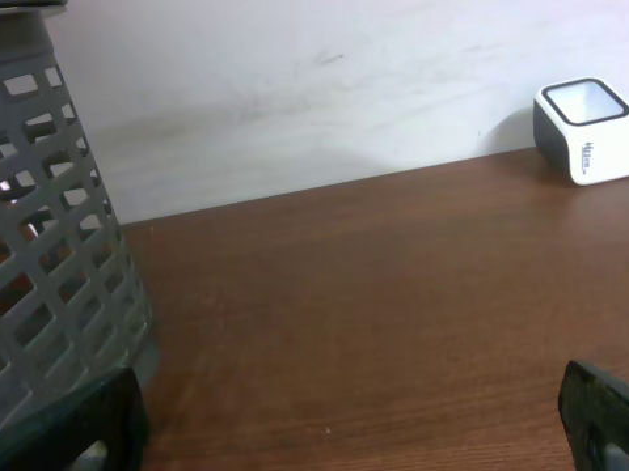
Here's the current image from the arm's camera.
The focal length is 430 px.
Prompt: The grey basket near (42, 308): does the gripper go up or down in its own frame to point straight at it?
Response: Down.

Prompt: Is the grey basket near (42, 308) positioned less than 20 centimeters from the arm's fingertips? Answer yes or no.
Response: No.

